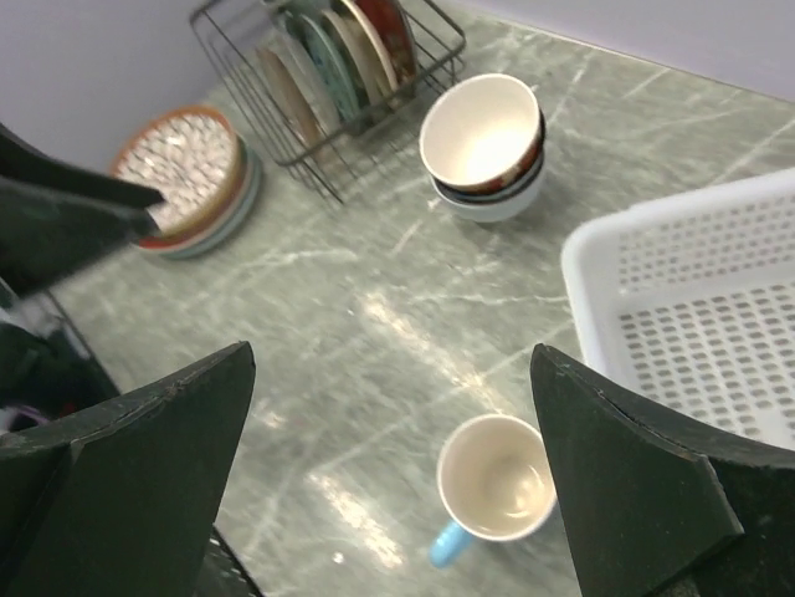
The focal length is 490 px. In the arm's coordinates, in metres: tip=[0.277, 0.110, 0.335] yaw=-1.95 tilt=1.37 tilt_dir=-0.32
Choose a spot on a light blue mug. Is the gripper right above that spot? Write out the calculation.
Light blue mug: pixel (495, 484)
Spot straight below the gripper: (516, 482)
Offset right in the picture: about -0.018 m
Offset up in the picture: about -0.001 m
Picture right, in the arm's axes = (cos(yaw), sin(yaw)) = (cos(-1.95), sin(-1.95)) = (-0.370, -0.929)
Picture up, in the arm's axes = (-sin(yaw), cos(yaw)) = (0.929, -0.370)
Move = offset right * picture right + offset up * picture up = -0.018 * (-0.370, -0.929) + (-0.001) * (0.929, -0.370) = (0.006, 0.017) m
New position = tip + move = (0.277, 0.110) + (0.006, 0.017) = (0.283, 0.127) m
Length of the move = sqrt(0.006^2 + 0.017^2) = 0.018 m
Lined up (within 0.02 m)? 0.018 < 0.02, so yes
